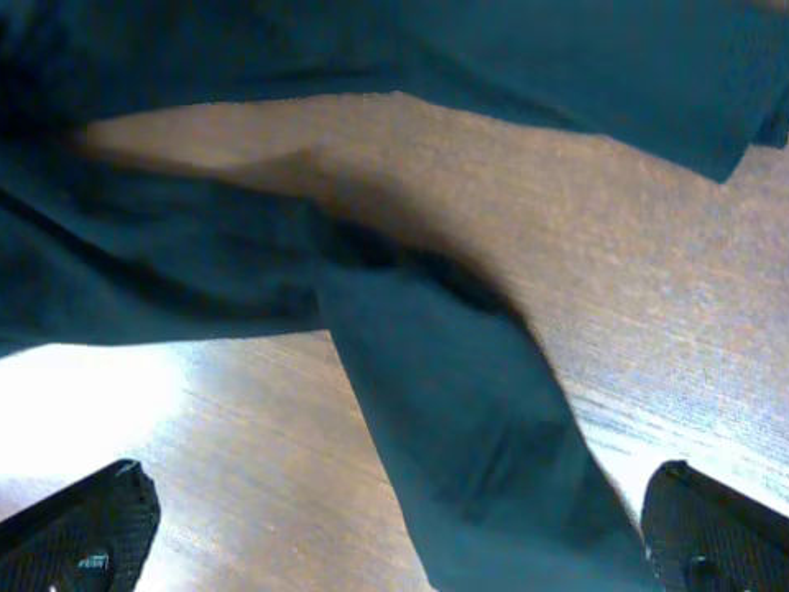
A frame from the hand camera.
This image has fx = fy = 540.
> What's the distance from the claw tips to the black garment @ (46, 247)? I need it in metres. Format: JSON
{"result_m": 0.339}
